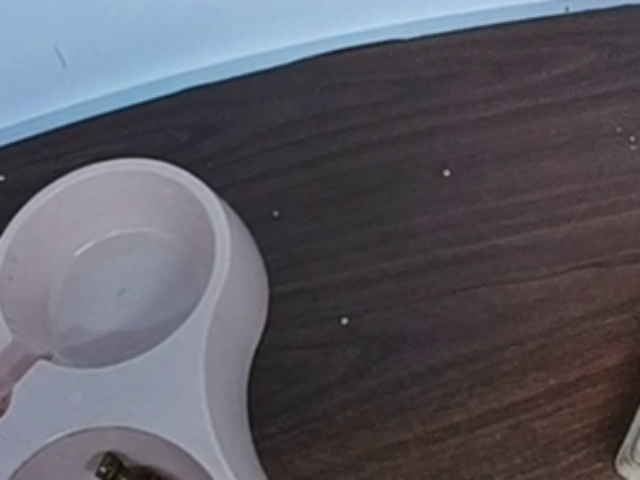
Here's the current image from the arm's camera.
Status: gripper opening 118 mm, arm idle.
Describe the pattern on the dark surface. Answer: It has a streaky wood-grain pattern.
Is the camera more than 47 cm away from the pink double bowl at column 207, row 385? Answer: no
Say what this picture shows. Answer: It shows a pale pinkish double bowl on a dark wood-grain surface, with a light blue area along the top.
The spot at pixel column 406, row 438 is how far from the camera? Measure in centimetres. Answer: 32.1 cm
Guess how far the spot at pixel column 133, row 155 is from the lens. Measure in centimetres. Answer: 43.8 cm
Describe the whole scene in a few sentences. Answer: A pale pinkish plastic double bowl sits at the left on a dark wood-grain surface, with a dark brown object in its lower compartment. A light blue, curved-edged area runs across the top, and a few small white specks are scattered over the wood. Part of a pale object shows at the lower right edge.
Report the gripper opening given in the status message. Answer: 118 mm
